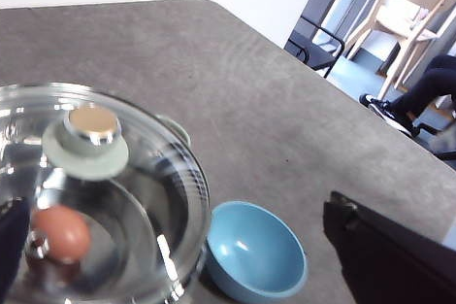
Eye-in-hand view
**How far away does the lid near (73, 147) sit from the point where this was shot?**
13.5 in.

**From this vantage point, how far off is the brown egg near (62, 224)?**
15.6 in.

